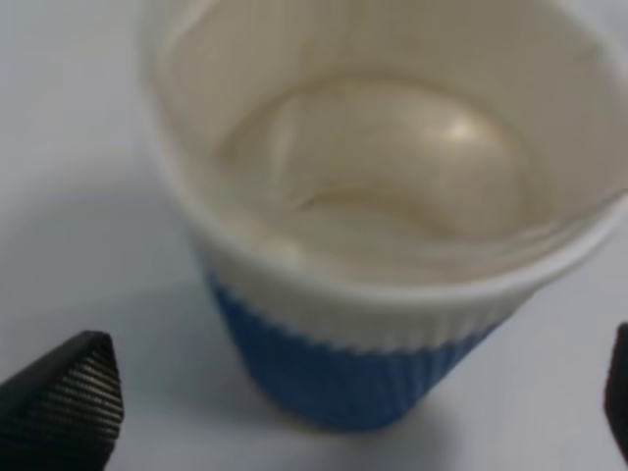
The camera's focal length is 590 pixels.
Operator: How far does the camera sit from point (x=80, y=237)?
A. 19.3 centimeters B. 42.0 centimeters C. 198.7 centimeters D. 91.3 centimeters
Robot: A
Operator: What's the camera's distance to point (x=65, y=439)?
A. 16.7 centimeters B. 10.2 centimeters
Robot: B
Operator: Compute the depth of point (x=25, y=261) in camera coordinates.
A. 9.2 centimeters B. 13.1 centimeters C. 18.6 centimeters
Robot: C
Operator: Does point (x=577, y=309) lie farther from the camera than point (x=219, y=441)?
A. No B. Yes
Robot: B
